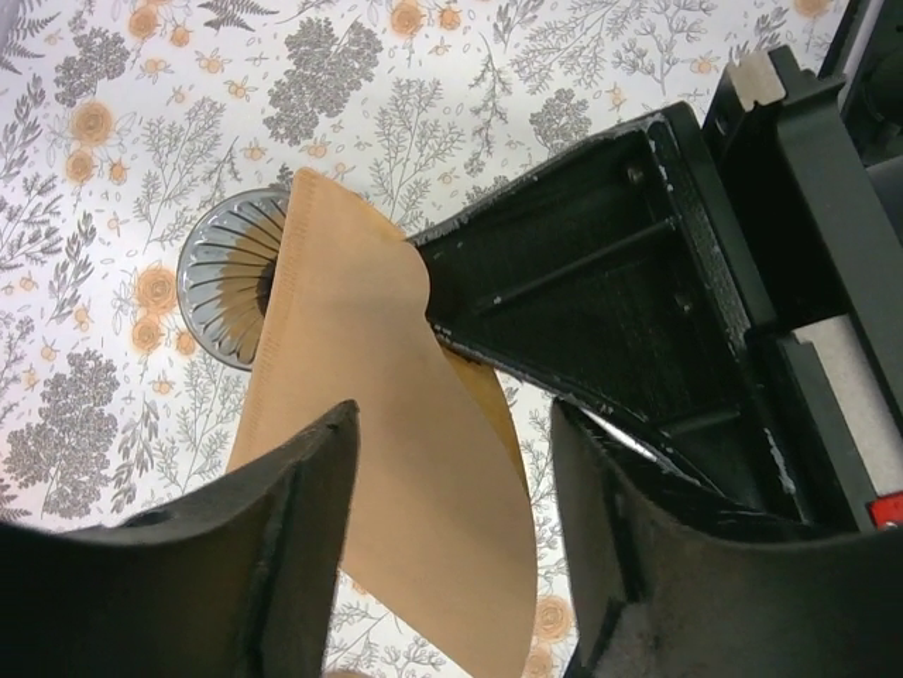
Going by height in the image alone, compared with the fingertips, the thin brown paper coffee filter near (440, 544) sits lower.
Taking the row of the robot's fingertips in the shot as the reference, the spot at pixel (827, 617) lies below it.
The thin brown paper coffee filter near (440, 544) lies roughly 4 cm from the fingertips.
